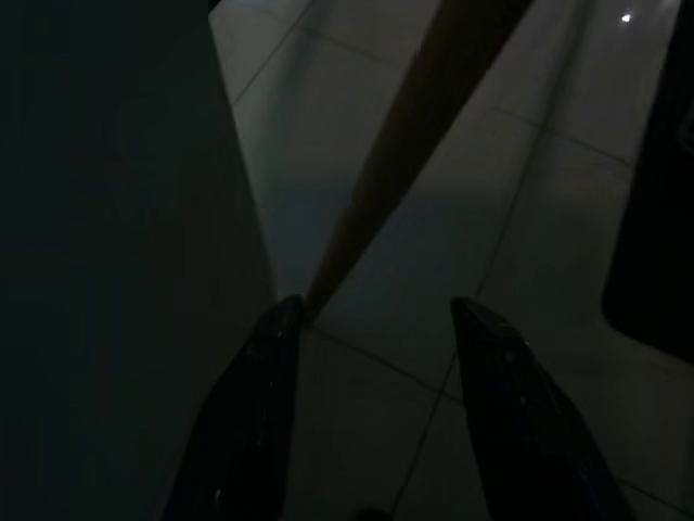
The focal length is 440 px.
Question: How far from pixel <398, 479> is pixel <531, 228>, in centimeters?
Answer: 50.5

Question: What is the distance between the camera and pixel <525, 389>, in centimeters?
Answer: 7.5

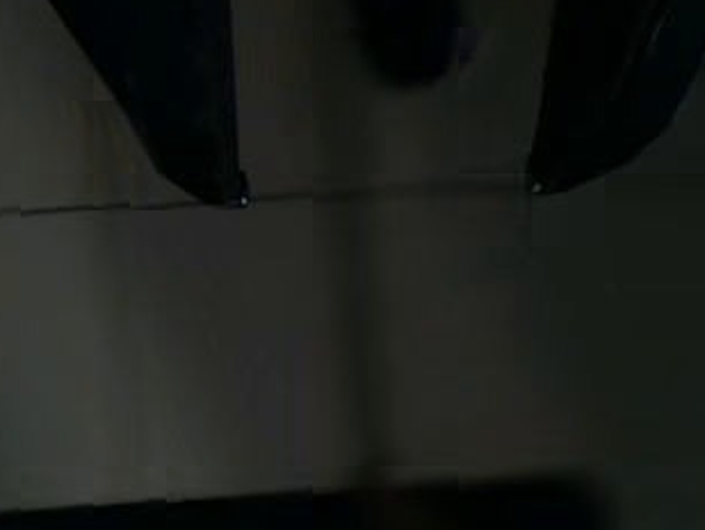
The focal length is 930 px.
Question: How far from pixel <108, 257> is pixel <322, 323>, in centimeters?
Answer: 17.0

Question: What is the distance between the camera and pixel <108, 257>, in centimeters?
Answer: 69.4

